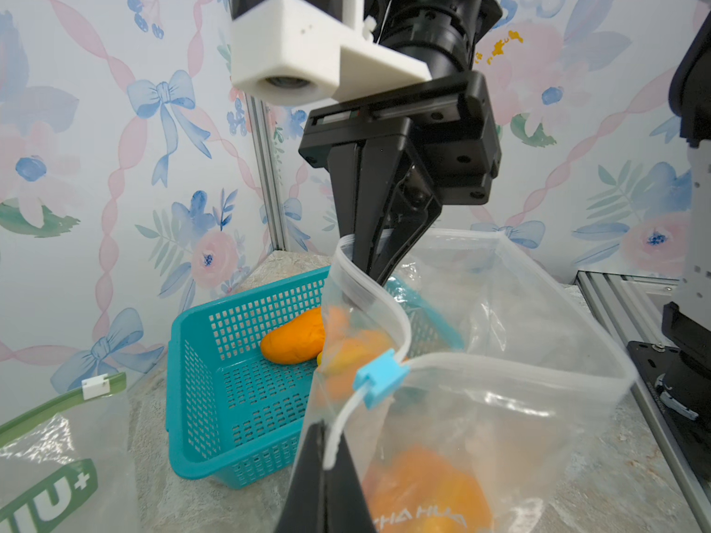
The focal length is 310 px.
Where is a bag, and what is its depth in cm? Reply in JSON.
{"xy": [45, 476], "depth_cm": 17.0}
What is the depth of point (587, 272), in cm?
65.8
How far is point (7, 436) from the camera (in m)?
0.168
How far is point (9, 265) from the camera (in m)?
0.373
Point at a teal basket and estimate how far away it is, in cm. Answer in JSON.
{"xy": [238, 398], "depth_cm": 47.8}
